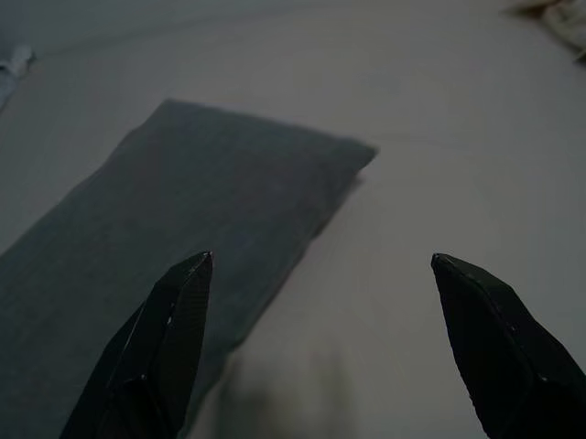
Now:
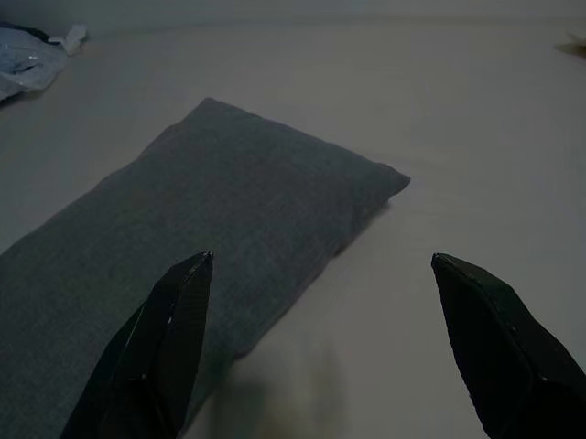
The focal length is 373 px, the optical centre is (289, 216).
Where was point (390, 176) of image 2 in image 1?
[358, 150]
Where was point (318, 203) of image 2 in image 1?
[290, 183]
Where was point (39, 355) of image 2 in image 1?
[25, 370]
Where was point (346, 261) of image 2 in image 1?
[327, 239]
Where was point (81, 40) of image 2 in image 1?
[27, 61]
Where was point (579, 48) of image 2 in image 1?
[522, 12]
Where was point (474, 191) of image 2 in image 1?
[441, 157]
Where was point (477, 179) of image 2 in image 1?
[442, 146]
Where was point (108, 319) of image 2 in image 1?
[93, 324]
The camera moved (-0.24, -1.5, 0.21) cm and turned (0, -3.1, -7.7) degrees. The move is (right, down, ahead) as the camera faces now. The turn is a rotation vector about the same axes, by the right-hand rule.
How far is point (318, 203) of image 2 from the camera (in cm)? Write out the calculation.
Match in image 1: (290, 183)
Lens distortion: small
Corrected for the turn = (290, 183) rotated by (0, 3.1, 7.7) degrees = (315, 185)
Disparity in y = 185 - 203 = -18 px
Pixels from centre = 185 - 216 = -31 px
Depth = (focal length × move down - pixels from centre × move ahead) / disparity = (373 × (-1.5) - (-31) × 0.21) / (-18) = (-559.5 - (-6.51)) / (-18) = -552.99 / (-18) = 30.7 cm
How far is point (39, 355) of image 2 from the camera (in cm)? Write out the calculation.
Match in image 1: (25, 370)
Lens distortion: small
Corrected for the turn = (25, 370) rotated by (0, 3.1, 7.7) degrees = (37, 330)
Disparity in y = 330 - 355 = -25 px
Pixels from centre = 330 - 216 = 114 px
Depth = (focal length × move down - pixels from centre × move ahead) / disparity = (373 × (-1.5) - 114 × 0.21) / (-25) = (-559.5 - 23.94) / (-25) = -583.44 / (-25) = 23.3 cm
